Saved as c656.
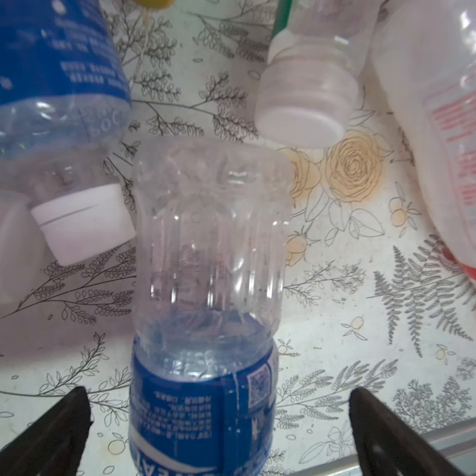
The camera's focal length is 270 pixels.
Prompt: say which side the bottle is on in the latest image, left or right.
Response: left

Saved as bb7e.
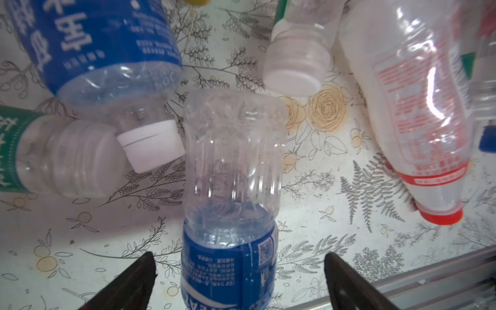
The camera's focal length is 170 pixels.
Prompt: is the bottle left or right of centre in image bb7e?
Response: left

